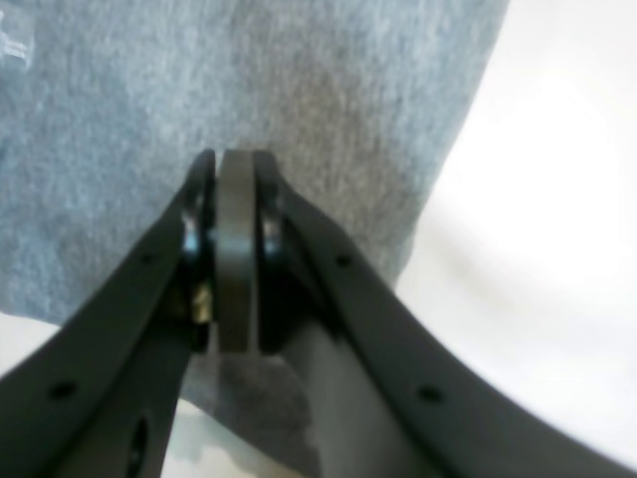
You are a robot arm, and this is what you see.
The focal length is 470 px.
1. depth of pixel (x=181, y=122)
About 200 mm
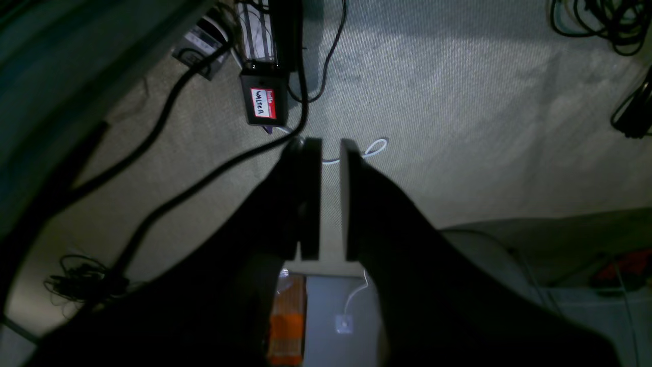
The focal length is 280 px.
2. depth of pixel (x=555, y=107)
About 706 mm
